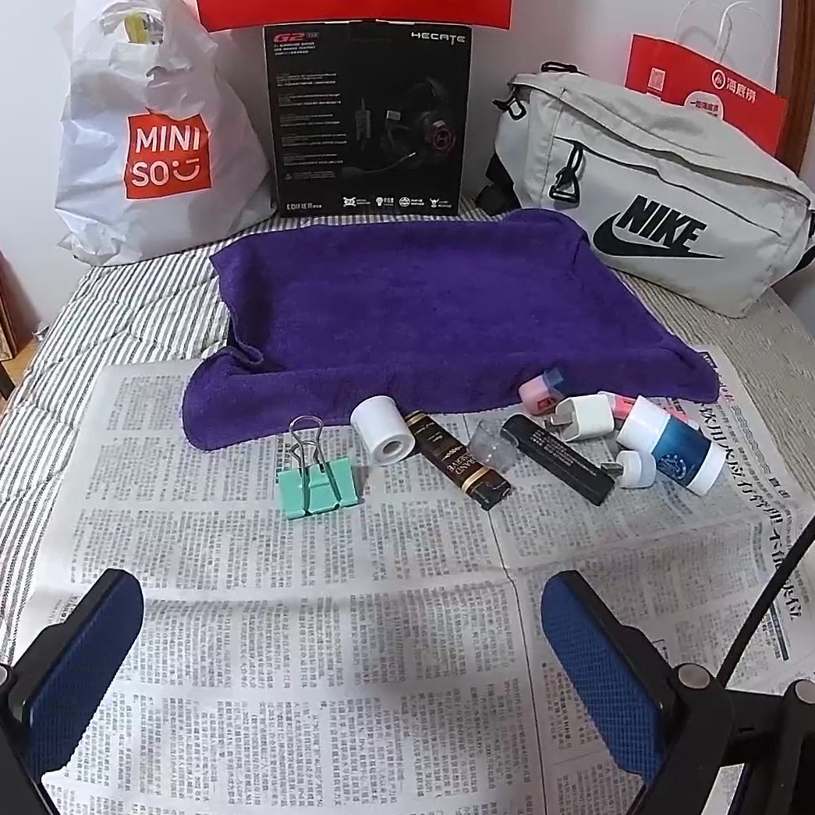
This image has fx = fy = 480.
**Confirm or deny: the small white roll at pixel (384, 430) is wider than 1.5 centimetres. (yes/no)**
Yes

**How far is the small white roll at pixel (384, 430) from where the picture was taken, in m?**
About 0.271 metres from the camera.

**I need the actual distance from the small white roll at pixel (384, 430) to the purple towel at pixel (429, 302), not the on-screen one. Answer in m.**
0.166 metres or so.

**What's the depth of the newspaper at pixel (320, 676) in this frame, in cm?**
The camera is 19.8 centimetres from the newspaper at pixel (320, 676).

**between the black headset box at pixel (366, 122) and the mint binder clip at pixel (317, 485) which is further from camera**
The black headset box lies farther out.

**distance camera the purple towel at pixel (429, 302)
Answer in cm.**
Somewhere near 38.5 centimetres.

